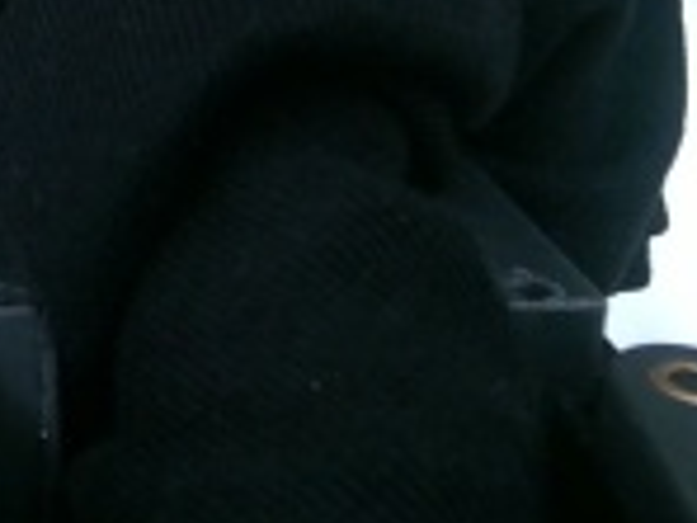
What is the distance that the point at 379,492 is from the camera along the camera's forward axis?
0.208ft

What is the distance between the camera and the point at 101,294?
0.072 m

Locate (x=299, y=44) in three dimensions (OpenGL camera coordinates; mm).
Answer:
(-3, 15, -69)

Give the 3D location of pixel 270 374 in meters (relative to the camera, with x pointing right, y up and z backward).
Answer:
(-0.005, -0.007, -0.066)

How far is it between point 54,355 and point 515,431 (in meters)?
0.032

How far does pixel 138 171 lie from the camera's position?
0.069m

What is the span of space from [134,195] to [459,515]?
2.9cm

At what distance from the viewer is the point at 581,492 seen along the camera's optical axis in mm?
75

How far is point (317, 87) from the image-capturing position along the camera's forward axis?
73 mm

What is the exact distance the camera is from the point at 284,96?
72mm

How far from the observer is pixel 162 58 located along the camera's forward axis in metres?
0.069

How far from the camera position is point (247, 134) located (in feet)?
0.235

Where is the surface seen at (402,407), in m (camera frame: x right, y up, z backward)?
(0.003, -0.009, -0.066)

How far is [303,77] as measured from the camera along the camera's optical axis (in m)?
0.072
